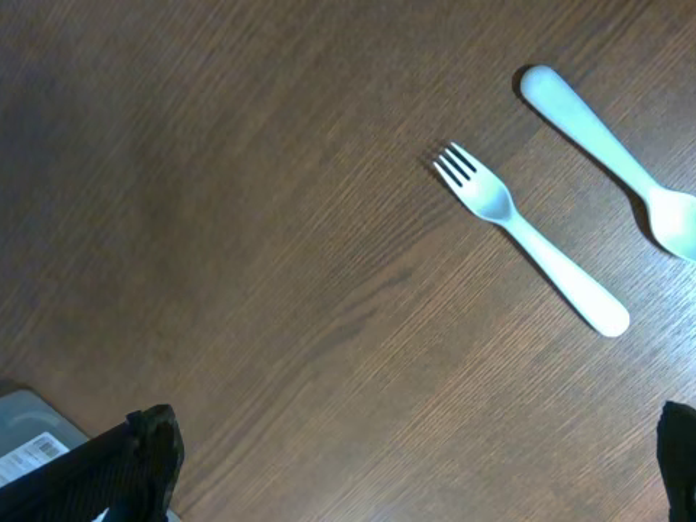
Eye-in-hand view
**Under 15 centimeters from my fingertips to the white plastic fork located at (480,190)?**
no

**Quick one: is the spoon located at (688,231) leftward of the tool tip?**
no

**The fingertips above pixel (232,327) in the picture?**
no

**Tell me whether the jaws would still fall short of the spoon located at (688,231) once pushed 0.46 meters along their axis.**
no

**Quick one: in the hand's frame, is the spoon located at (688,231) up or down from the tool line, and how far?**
3.1 centimeters down

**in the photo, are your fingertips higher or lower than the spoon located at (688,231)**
lower

